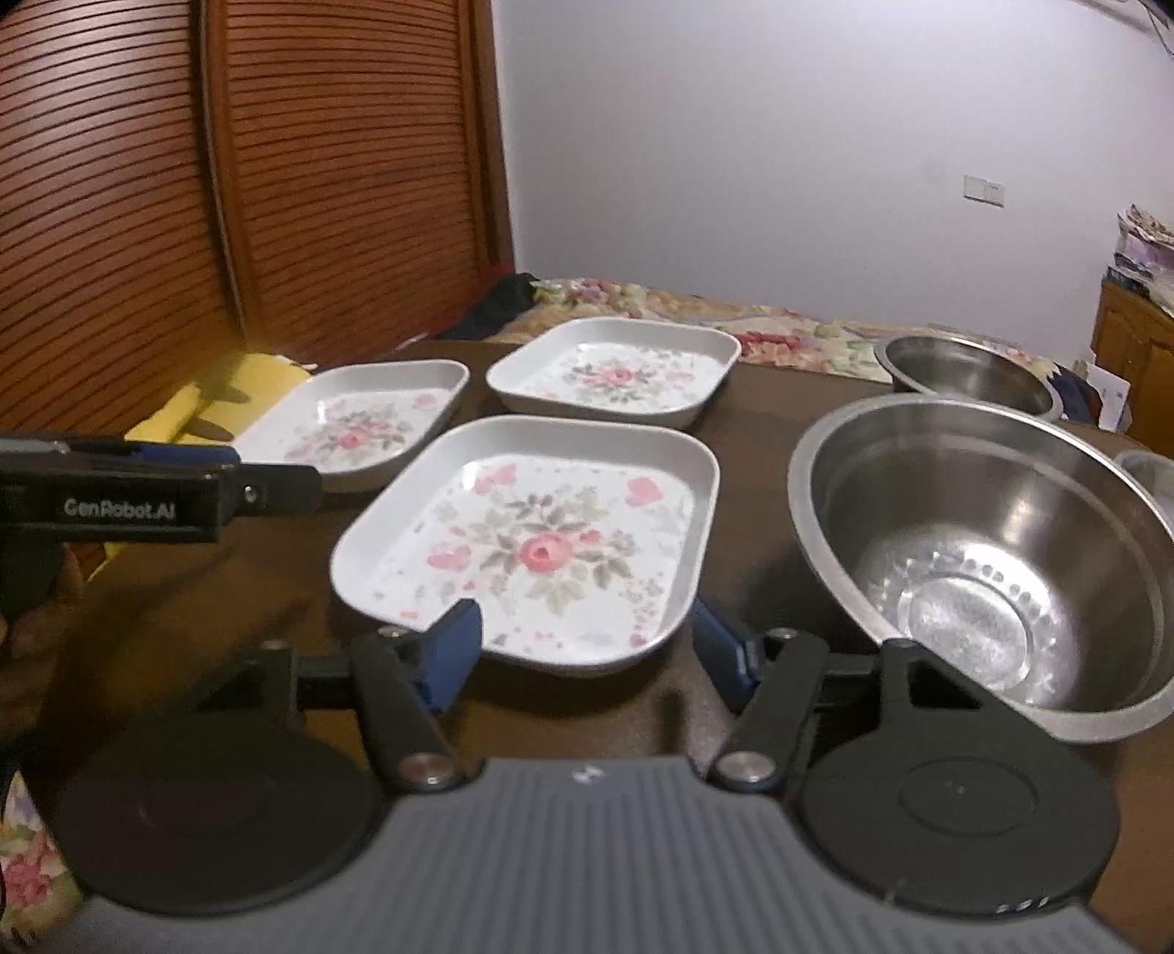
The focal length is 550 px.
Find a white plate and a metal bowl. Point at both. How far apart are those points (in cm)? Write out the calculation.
White plate: pixel (609, 369), depth ≈ 38.3 cm
Metal bowl: pixel (963, 528), depth ≈ 20.8 cm
Offset across the image ≈ 18.9 cm
Depth offset = 38.3 - 20.8 = 17.5 cm
Distance = √(offset across the image² + depth offset²) = √(18.9² + 17.5²) = 25.8 cm
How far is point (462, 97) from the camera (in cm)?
104.1
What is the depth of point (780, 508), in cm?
24.5
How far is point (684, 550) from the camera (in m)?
0.218
